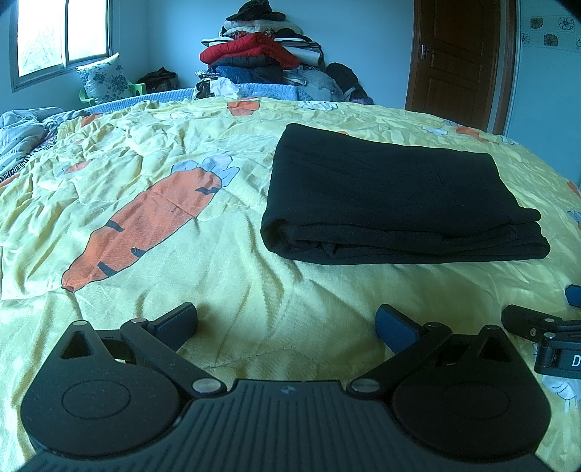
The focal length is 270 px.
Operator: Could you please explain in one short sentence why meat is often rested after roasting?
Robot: Resting lets the juices settle, so less is lost when the meat is carved.
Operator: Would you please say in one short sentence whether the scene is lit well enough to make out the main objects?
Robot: Yes, the scene is bright enough to make out the main objects clearly.
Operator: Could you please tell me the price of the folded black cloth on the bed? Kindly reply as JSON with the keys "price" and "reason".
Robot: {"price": null, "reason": "The price can't be told from the photo."}
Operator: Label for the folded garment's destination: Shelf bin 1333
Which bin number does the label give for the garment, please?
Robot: Bin 1333.
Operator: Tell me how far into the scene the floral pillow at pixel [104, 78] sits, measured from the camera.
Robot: 58.2 in.
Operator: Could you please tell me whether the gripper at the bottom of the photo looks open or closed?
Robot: It looks open.
